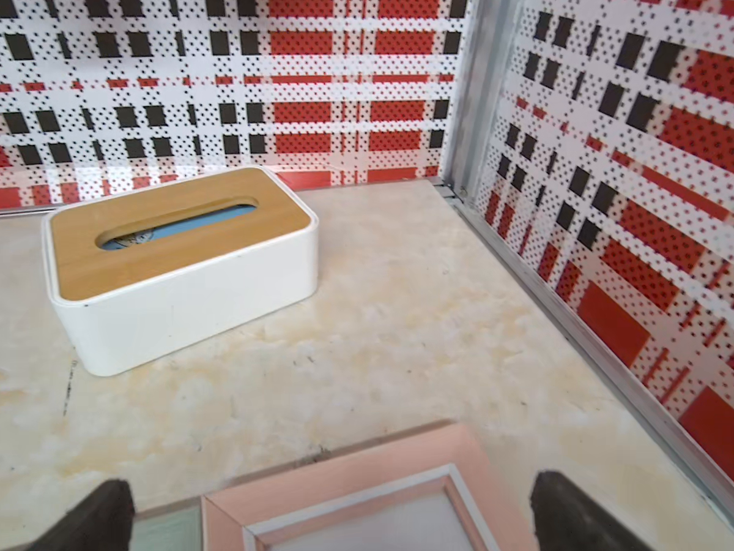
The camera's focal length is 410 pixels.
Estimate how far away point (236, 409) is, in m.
0.265
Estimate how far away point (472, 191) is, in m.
0.553
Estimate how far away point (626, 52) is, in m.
0.331
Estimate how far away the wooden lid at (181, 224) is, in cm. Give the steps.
True size ≈ 17.6 cm
Opposite edges: (54, 259), (289, 195)
Apparent size = √((289 - 54)² + (259 - 195)²) = 244 px
Distance = focal length × true size / apparent size = 410 × 17.6 / 244 = 29.6 cm
